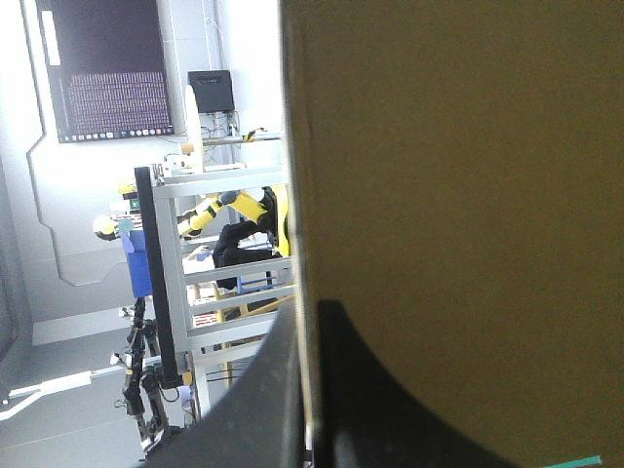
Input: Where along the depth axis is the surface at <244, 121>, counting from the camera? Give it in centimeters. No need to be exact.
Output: ~436 cm
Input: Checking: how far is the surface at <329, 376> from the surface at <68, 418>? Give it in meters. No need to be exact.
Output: ~4.08 m
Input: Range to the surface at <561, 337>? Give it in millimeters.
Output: ~165 mm
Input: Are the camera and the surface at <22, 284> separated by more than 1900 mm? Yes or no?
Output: yes
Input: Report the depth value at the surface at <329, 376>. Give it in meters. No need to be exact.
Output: ~0.08 m
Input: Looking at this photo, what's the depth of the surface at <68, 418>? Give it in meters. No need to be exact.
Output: ~3.48 m
